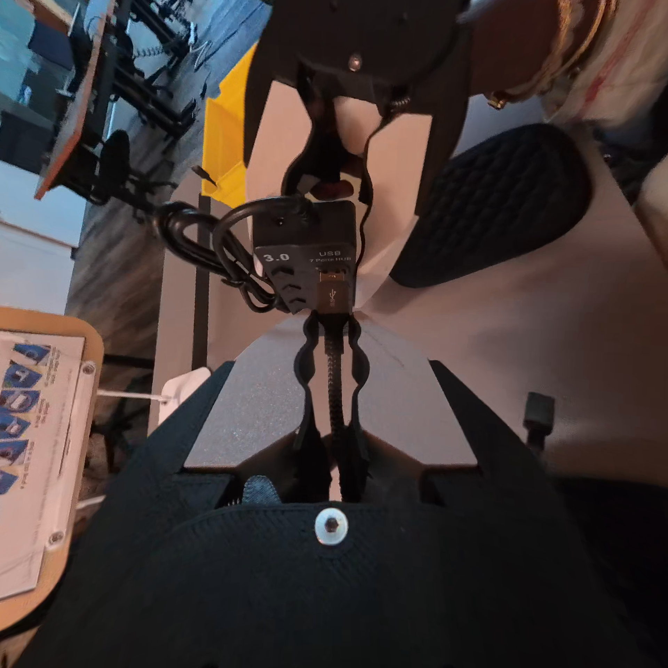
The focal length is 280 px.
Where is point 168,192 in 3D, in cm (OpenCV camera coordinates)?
(-151.3, -128.8, 255.8)

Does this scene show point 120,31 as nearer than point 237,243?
No

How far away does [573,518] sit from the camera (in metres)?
0.188

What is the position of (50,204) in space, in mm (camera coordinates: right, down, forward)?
(-3957, -1813, 3909)

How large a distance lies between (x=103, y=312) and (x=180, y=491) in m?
3.737

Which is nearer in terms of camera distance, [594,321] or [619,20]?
[619,20]

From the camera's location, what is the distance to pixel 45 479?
0.324 meters

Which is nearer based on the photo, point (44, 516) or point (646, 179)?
point (646, 179)

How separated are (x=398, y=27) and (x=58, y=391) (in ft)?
1.584

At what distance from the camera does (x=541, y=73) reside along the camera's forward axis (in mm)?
181

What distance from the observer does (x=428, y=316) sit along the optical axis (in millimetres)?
292

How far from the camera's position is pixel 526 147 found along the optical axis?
10.00 inches

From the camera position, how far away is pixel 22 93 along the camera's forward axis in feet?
11.610

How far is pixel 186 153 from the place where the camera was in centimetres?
253.8

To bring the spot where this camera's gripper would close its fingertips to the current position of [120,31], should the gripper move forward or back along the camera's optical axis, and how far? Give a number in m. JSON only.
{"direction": "forward", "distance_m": 2.063}

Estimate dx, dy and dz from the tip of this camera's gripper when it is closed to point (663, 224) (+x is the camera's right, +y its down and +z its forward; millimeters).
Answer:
(244, -71, 64)

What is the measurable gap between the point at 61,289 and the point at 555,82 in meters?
5.269

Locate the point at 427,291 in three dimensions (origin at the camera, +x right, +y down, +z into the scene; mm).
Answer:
(99, -45, 298)

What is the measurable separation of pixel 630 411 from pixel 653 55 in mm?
225

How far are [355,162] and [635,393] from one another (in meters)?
0.249

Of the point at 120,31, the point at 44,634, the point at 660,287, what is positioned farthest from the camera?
the point at 120,31

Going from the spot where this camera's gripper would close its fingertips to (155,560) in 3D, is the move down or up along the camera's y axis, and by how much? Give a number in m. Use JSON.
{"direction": "down", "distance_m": 0.046}

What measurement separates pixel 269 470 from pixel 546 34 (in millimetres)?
263

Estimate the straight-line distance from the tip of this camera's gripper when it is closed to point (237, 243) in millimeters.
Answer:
62

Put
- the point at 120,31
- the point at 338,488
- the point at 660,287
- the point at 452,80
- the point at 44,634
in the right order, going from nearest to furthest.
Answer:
the point at 44,634 < the point at 452,80 < the point at 660,287 < the point at 338,488 < the point at 120,31

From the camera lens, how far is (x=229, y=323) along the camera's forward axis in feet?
1.597

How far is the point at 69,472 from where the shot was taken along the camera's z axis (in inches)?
13.22
